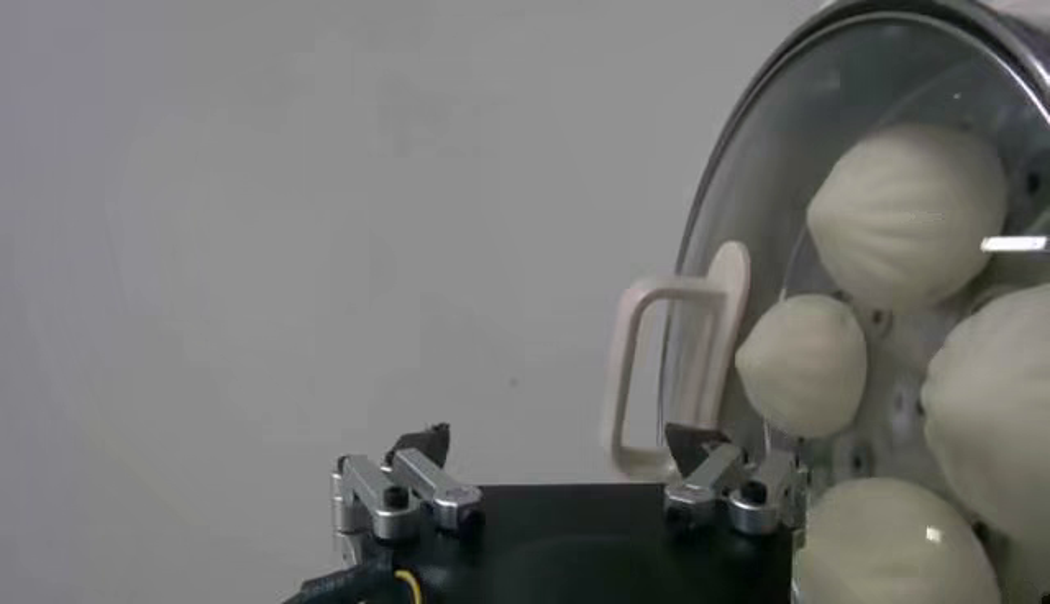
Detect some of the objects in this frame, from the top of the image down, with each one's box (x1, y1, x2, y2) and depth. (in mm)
clear steamer pot: [660, 0, 1050, 604]; 238 mm
white steamed bun: [807, 125, 1007, 310]; 210 mm
white steamed bun: [922, 284, 1050, 547]; 147 mm
white steamed bun: [735, 295, 866, 438]; 269 mm
white steamed bun: [794, 478, 1001, 604]; 198 mm

